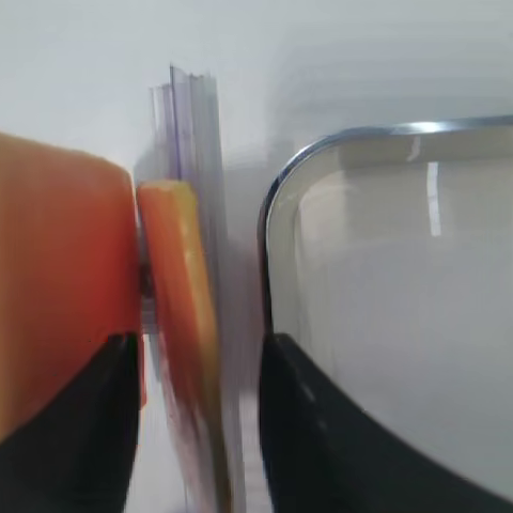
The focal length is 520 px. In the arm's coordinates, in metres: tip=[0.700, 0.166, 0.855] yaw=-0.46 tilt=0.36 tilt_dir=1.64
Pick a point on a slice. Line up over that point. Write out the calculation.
Slice: at (49, 253)
Spot straight below the gripper: (230, 299)
Offset right in the picture ≈ -0.031 m
Offset up in the picture ≈ 0.024 m
Picture right, in the arm's axes = (cos(yaw), sin(yaw)) = (cos(-0.46), sin(-0.46)) = (0.896, -0.444)
Picture up, in the arm's axes = (-sin(yaw), cos(yaw)) = (0.444, 0.896)
Move = offset right × picture right + offset up × picture up = -0.031 × (0.896, -0.444) + 0.024 × (0.444, 0.896) = (-0.017, 0.035) m
Target = tip + move = (0.700, 0.166) + (-0.017, 0.035) = (0.683, 0.201) m
Length of the move = √((-0.017)² + 0.035²) = 0.039 m
Lined up before the move (within 0.02 m)? 0.039 ≥ 0.02, so no
